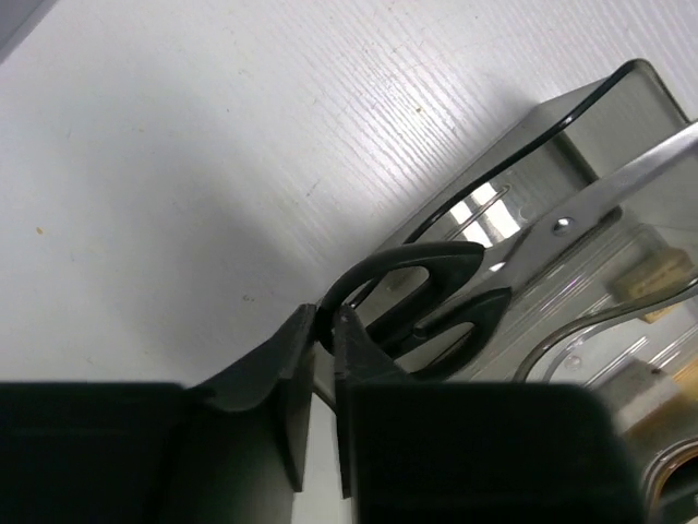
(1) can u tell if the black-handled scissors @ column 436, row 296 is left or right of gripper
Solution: right
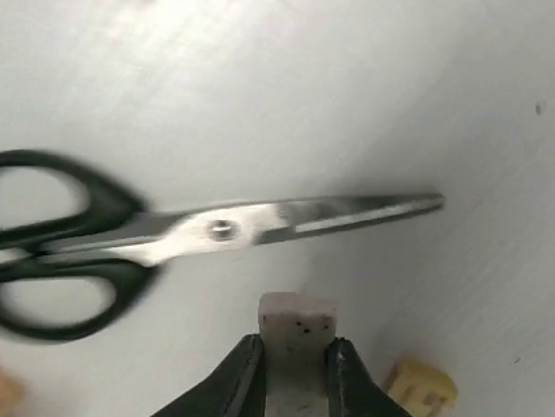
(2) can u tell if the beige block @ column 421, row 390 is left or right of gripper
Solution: right
